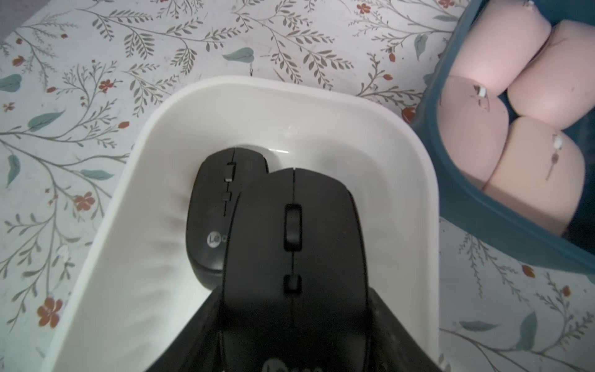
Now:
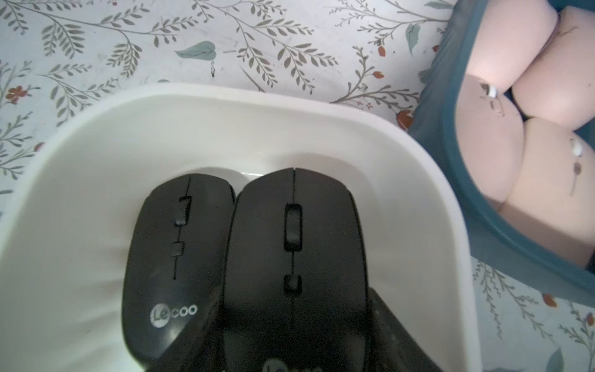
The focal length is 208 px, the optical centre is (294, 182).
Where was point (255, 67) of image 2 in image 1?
[285, 68]
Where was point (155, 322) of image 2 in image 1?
[210, 243]
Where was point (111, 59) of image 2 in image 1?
[173, 60]
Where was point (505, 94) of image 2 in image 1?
[500, 96]
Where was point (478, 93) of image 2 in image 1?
[468, 93]
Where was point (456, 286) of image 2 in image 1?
[428, 222]
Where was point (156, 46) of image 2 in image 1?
[208, 50]
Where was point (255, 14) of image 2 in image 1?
[286, 25]
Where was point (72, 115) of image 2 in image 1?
[145, 102]
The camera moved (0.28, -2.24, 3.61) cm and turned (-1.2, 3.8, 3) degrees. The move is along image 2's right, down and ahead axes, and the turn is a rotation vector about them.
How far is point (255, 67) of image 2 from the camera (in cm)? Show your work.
Same point in image 1: (285, 68)
Lens distortion: small, but non-square pixels can throw off triangulation
Depth by eye ~ 17.5 cm
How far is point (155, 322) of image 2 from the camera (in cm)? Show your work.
Same point in image 1: (210, 243)
Lens distortion: small, but non-square pixels can throw off triangulation
Depth by eye ~ 9.6 cm
